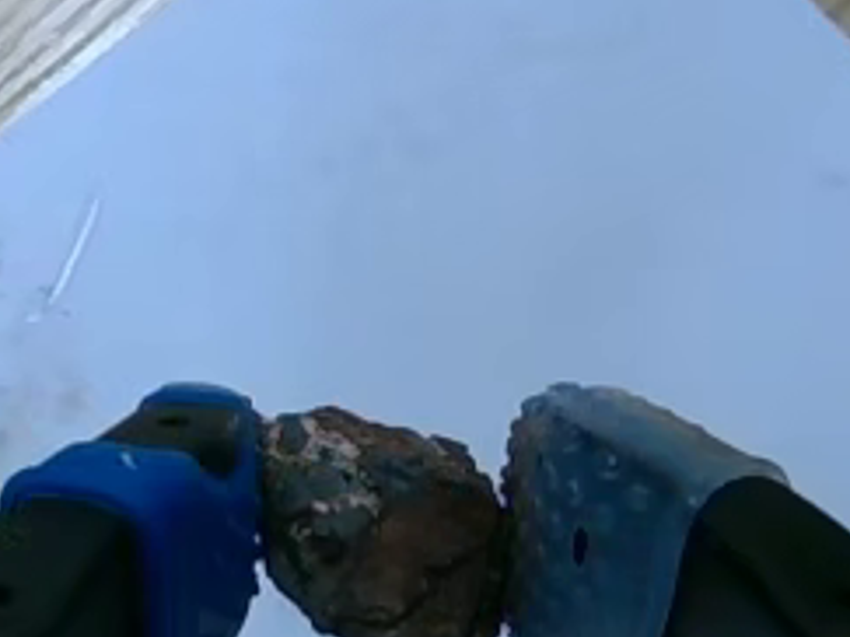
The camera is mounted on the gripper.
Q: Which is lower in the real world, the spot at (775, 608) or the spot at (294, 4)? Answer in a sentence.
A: It's the spot at (294, 4).
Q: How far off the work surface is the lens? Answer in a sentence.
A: The camera is at 19.9 cm.
